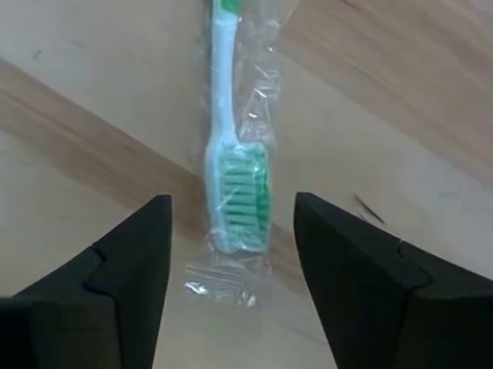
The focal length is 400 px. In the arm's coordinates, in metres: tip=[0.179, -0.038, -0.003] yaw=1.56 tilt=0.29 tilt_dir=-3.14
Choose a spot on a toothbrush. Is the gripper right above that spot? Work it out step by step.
Toothbrush: at (236, 160)
Going straight down, the gripper lands at: (240, 214)
Error right in the picture ≈ -0.001 m
Error up in the picture ≈ 0.015 m
Picture right, in the arm's axes = (cos(yaw), sin(yaw)) = (cos(1.56), sin(1.56)) = (0.011, 1.000)
Picture up, in the arm's axes = (-sin(yaw), cos(yaw)) = (-1.000, 0.011)
Move = error right · picture right + error up · picture up = -0.001 · (0.011, 1.000) + 0.015 · (-1.000, 0.011) = (-0.015, -0.001) m
Target = tip + move = (0.179, -0.038) + (-0.015, -0.001) = (0.164, -0.039) m
Length of the move = √((-0.015)² + (-0.001)²) = 0.015 m
Lined up (within 0.02 m)? 0.015 < 0.02, so yes
